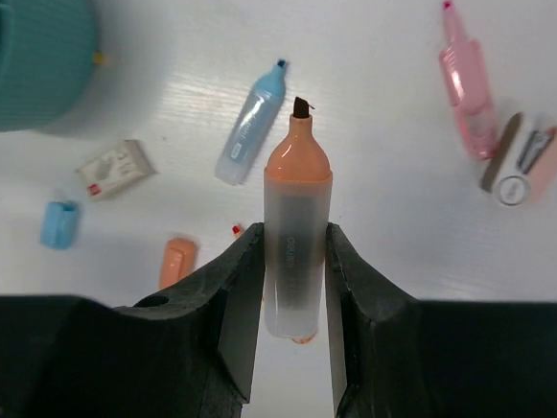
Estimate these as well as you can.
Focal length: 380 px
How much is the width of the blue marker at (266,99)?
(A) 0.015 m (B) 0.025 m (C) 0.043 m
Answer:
(B)
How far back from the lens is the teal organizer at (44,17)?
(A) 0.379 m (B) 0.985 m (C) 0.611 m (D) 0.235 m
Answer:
(D)
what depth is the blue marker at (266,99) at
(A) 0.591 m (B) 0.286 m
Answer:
(B)
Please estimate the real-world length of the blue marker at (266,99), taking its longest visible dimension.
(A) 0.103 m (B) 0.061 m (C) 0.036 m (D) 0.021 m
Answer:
(A)
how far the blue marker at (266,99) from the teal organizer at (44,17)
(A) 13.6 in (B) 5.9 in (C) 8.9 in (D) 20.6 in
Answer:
(B)
